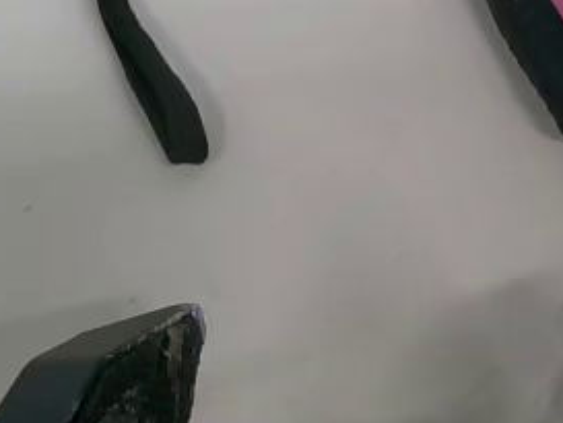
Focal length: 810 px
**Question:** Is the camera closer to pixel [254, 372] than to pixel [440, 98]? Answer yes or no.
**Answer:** Yes

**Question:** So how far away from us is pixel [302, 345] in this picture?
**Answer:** 5.0 inches

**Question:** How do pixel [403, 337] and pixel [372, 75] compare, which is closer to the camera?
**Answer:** Pixel [403, 337]

